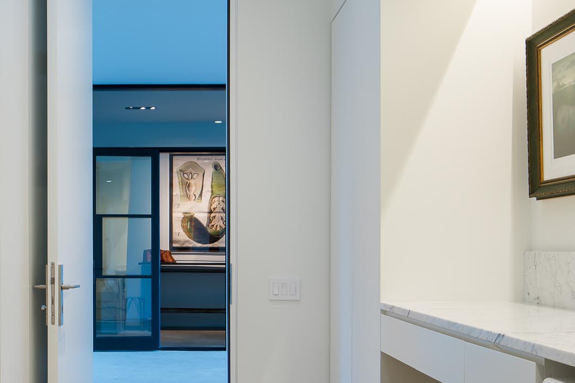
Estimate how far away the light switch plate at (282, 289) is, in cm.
384.0
